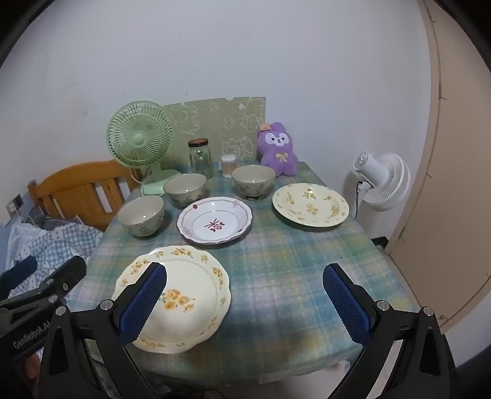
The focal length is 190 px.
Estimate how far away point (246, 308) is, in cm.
28.1
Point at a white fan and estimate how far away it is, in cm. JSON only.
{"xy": [386, 176], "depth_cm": 64.4}
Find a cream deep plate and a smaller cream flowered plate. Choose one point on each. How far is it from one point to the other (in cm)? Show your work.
Cream deep plate: pixel (215, 219), depth ≈ 46.8 cm
Smaller cream flowered plate: pixel (309, 204), depth ≈ 51.1 cm
Gap in the image plane ≈ 25.7 cm
Depth gap = 51.1 - 46.8 = 4.3 cm
Distance = sqrt(gap in the image plane^2 + depth gap^2) = sqrt(25.7^2 + 4.3^2) = 26.1 cm
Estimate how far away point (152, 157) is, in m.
0.513
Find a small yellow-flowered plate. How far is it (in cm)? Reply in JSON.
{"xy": [193, 304], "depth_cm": 28.0}
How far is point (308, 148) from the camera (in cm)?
77.3
